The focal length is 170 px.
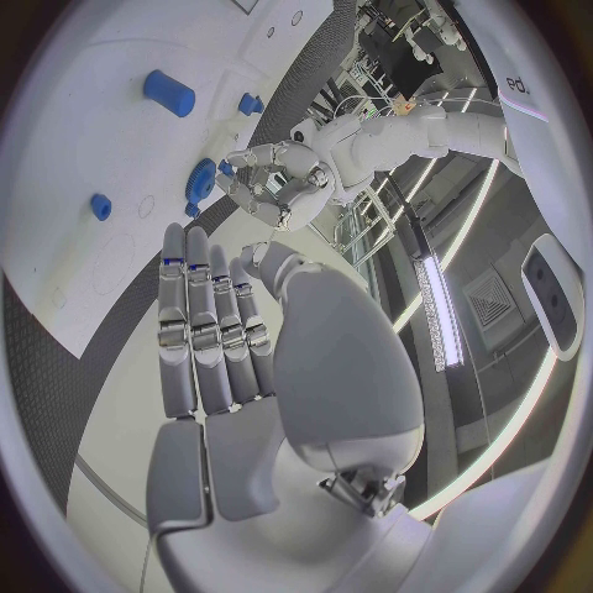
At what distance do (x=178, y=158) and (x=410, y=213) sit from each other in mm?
834

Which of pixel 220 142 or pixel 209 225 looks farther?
pixel 209 225

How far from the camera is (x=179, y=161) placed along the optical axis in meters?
0.152

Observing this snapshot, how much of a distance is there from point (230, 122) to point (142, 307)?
0.313 meters

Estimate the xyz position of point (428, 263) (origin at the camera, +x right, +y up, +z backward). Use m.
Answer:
(0.569, 0.104, -0.543)

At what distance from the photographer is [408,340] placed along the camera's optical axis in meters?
1.792

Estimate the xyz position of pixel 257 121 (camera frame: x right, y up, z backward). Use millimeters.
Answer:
(-66, 281, -264)

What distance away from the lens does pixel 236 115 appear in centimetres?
19.3

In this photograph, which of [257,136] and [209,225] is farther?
[209,225]

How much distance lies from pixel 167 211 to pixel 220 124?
12.6 centimetres

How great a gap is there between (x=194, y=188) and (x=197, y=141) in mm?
62

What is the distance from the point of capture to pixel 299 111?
46.1 cm

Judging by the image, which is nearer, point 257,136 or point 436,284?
point 257,136

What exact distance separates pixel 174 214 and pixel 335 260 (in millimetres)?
1242

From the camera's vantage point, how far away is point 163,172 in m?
0.137

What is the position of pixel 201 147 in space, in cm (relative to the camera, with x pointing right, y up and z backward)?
(-12.1, 16.3, -17.6)

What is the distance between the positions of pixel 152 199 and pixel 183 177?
0.056m

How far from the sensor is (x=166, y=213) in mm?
188

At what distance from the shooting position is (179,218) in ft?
0.771

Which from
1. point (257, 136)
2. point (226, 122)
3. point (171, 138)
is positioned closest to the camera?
point (171, 138)

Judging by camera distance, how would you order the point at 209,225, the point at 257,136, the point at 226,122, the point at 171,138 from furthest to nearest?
the point at 209,225
the point at 257,136
the point at 226,122
the point at 171,138

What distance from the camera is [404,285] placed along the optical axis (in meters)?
2.046

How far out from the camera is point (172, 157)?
136 millimetres
